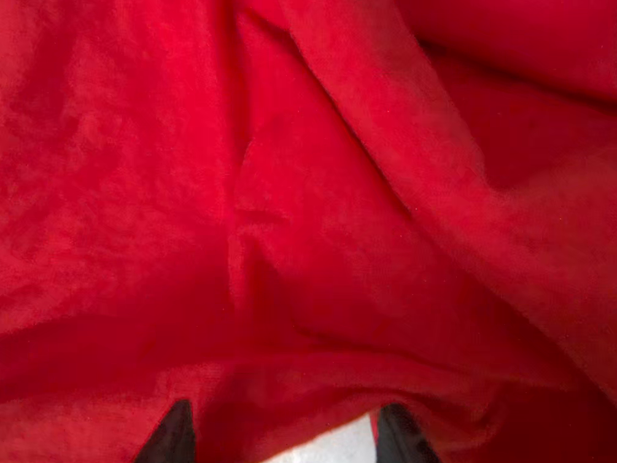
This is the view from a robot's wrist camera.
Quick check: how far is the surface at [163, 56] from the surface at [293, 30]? around 0.059 metres
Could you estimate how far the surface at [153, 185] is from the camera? around 0.158 metres
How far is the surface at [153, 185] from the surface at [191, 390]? around 0.072 metres
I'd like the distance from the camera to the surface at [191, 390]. around 0.138 metres
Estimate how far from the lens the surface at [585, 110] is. around 0.117 metres
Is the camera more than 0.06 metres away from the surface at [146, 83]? yes
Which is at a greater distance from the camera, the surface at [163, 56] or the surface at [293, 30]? the surface at [163, 56]
